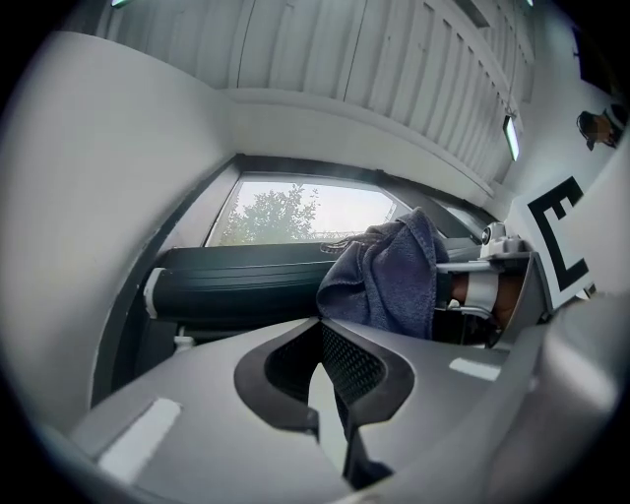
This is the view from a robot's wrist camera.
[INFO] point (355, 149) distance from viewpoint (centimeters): 83
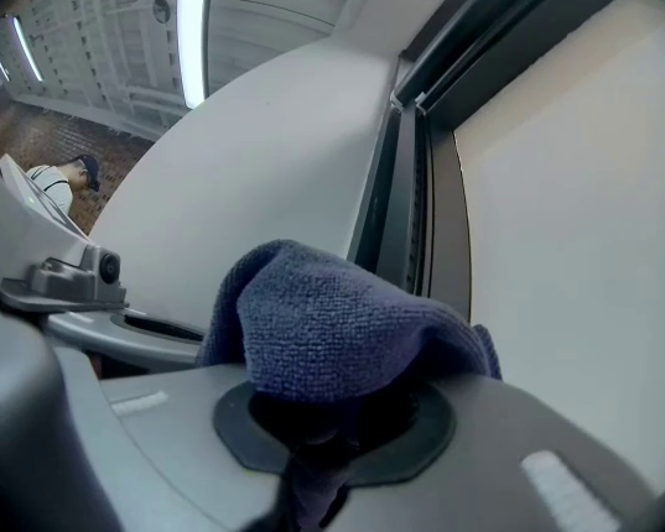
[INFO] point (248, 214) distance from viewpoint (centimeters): 18
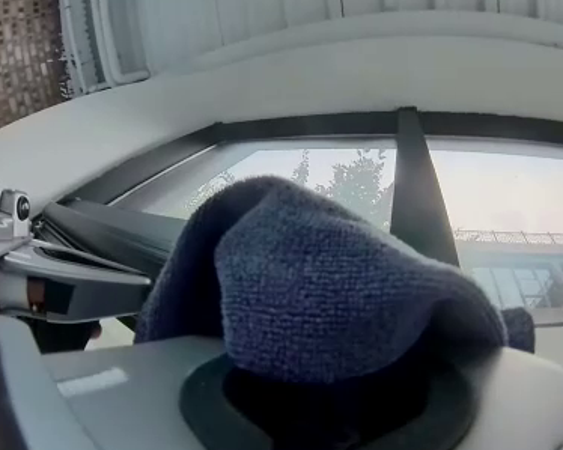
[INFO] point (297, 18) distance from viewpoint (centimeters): 87
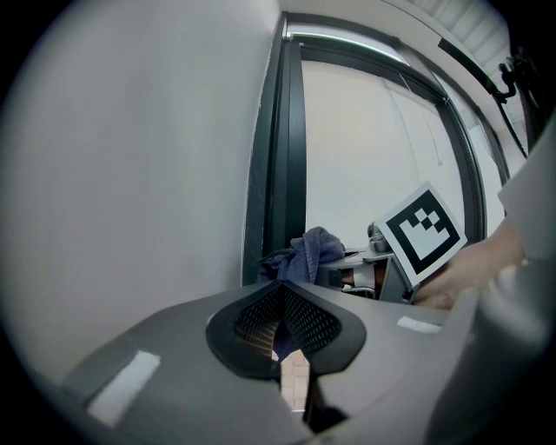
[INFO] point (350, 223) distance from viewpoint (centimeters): 30
